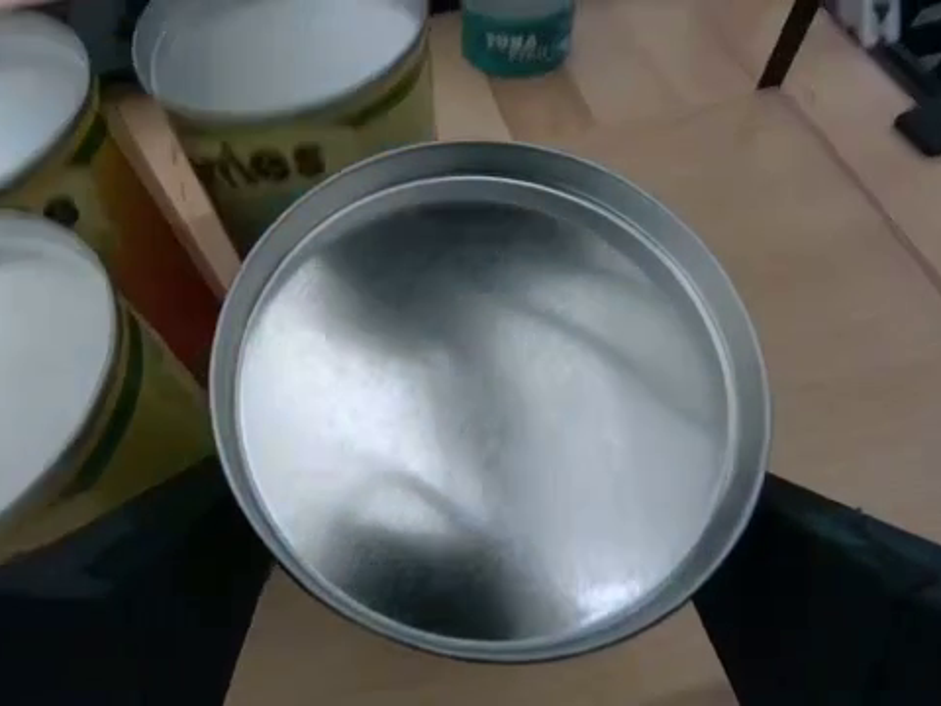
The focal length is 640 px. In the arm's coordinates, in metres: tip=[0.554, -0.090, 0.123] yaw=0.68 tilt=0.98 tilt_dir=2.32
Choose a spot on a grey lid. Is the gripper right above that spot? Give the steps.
Grey lid: at (491, 389)
Spot straight below the gripper: (482, 469)
Error right in the image ≈ 0.002 m
Error up in the image ≈ -0.002 m
Image right, in the arm's axes = (cos(yaw), sin(yaw)) = (cos(0.68), sin(0.68)) = (0.778, 0.629)
Image up, in the arm's axes = (-sin(yaw), cos(yaw)) = (-0.629, 0.778)
Move = error right × image right + error up × image up = 0.002 × (0.778, 0.629) + (-0.002) × (-0.629, 0.778) = (0.003, 0.000) m
New position = tip + move = (0.554, -0.090) + (0.003, 0.000) = (0.557, -0.090) m
Length of the move = √(0.003² + 0.000²) = 0.003 m
Lined up (within 0.02 m)? 0.003 < 0.02, so yes
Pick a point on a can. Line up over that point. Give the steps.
Can: at (287, 79)
Spot straight below the gripper: (482, 469)
Error right in the image ≈ -0.035 m
Error up in the image ≈ 0.075 m
Image right, in the arm's axes = (cos(yaw), sin(yaw)) = (cos(0.68), sin(0.68)) = (0.778, 0.629)
Image up, in the arm's axes = (-sin(yaw), cos(yaw)) = (-0.629, 0.778)
Move = error right × image right + error up × image up = -0.035 × (0.778, 0.629) + 0.075 × (-0.629, 0.778) = (-0.074, 0.036) m
New position = tip + move = (0.554, -0.090) + (-0.074, 0.036) = (0.480, -0.054) m
Length of the move = √((-0.074)² + 0.036²) = 0.082 m
Lined up already (within 0.02 m)? 0.082 ≥ 0.02, so no
